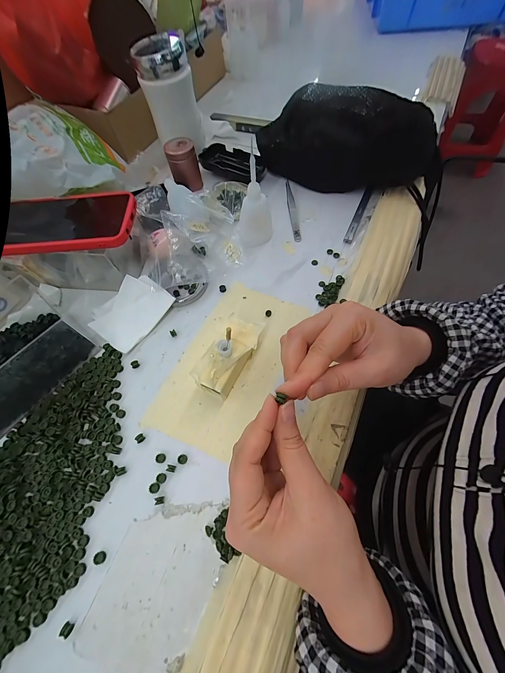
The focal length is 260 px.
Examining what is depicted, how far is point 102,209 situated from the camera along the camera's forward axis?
1.212ft

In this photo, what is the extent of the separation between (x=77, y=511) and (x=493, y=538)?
0.31 m

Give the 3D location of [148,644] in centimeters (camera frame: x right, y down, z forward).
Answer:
(-8.0, 23.6, 20.0)

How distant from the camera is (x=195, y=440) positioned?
26.3 centimetres

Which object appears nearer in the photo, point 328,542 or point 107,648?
point 328,542

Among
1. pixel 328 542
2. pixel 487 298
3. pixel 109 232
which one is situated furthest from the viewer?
pixel 109 232

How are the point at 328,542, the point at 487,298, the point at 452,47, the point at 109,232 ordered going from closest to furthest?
the point at 328,542 < the point at 487,298 < the point at 109,232 < the point at 452,47

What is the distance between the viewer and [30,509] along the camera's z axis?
0.24 metres

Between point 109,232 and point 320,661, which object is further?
point 109,232

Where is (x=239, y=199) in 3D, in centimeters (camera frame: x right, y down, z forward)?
(-2.0, -20.9, 40.1)

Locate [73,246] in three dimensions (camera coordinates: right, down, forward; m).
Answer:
(-0.194, -0.098, 0.284)

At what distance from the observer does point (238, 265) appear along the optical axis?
0.35 meters

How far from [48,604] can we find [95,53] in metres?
0.67

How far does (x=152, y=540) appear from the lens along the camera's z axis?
0.750 ft

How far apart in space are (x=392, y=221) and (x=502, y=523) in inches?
13.79

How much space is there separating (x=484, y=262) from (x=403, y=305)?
1547 mm

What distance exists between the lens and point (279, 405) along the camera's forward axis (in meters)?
0.18

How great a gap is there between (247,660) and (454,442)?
22.1 cm

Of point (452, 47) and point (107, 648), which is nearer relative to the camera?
point (107, 648)

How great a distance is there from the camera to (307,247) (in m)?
0.36

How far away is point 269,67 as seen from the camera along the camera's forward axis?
65.8 cm

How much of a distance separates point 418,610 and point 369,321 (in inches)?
7.30

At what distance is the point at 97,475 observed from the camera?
0.822ft
